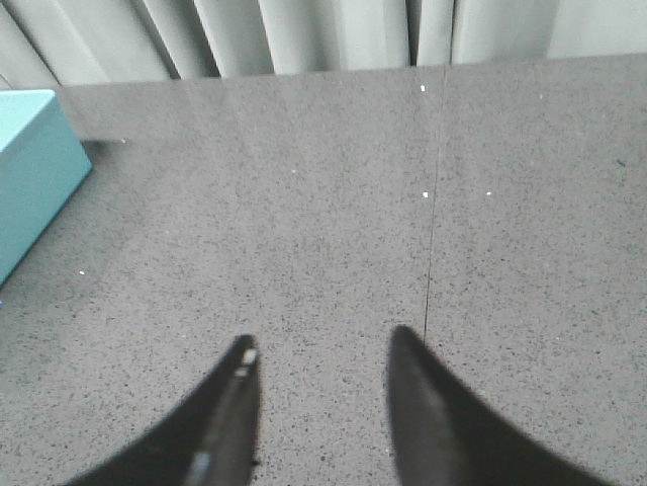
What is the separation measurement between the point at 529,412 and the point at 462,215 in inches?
7.36

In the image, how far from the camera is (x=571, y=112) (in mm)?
531

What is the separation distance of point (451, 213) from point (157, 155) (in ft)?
1.209

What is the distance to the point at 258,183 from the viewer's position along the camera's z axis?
55.1cm

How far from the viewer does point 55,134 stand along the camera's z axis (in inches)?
21.81

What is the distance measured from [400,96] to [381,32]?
8.1cm

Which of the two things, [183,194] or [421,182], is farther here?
[183,194]

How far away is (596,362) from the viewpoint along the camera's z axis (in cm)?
35.1

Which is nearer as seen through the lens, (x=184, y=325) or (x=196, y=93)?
(x=184, y=325)

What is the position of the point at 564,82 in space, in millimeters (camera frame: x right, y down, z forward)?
(275, -168, 566)

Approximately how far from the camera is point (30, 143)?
1.716 ft

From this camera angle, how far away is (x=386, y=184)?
1.678ft

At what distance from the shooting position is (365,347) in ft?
1.285

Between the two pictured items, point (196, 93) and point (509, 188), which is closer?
point (509, 188)

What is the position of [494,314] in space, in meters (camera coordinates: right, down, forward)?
(0.136, 0.065, 0.390)

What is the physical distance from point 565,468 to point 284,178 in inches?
19.60

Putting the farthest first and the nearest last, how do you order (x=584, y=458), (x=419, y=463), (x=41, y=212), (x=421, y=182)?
(x=41, y=212) → (x=421, y=182) → (x=584, y=458) → (x=419, y=463)

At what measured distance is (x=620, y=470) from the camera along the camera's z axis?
30.5 cm

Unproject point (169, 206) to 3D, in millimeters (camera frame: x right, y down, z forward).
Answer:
(-167, -28, 552)

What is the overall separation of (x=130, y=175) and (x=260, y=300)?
270 mm

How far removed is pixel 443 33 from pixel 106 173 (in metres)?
0.444

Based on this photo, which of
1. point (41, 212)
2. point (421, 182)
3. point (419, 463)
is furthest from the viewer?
point (41, 212)

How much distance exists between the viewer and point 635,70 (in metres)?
0.558
